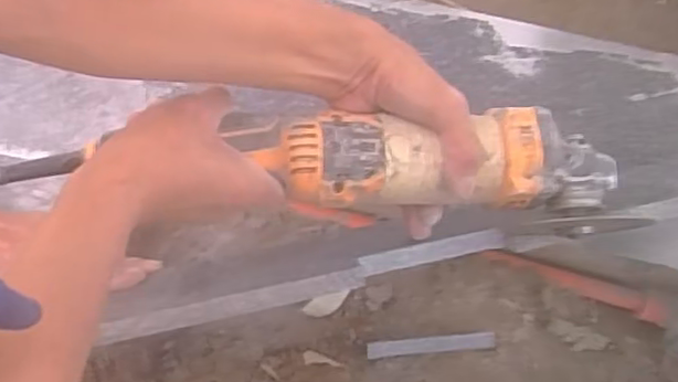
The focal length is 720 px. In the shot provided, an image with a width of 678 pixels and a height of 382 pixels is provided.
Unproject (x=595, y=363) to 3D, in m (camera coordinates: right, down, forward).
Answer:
(0.249, 0.168, 0.695)

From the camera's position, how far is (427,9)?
74.8 centimetres

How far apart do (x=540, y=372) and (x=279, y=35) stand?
0.427m

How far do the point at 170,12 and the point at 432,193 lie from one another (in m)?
0.223

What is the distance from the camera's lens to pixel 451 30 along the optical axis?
0.730 meters

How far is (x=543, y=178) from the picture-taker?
500 millimetres

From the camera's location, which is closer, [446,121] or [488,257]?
[446,121]

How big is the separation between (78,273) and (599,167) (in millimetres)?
359

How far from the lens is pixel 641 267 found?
0.700m

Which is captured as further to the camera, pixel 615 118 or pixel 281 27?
pixel 615 118

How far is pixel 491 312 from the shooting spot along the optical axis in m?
0.702

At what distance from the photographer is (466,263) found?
73.0cm

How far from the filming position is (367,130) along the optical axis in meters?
0.488

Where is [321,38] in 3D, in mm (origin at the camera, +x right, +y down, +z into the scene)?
(-11, -98, 457)

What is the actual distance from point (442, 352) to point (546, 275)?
0.454 ft

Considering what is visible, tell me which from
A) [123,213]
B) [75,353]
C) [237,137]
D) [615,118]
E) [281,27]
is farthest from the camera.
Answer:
[615,118]

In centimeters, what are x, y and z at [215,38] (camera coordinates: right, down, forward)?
(-6.9, -8.6, 40.1)

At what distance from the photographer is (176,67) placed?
40.5 centimetres

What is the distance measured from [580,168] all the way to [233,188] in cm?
24.6

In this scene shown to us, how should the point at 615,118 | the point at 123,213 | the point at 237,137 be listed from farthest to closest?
1. the point at 615,118
2. the point at 237,137
3. the point at 123,213

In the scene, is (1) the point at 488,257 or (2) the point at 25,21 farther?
(1) the point at 488,257

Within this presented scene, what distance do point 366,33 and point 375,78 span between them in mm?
32

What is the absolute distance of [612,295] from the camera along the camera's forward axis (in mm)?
722
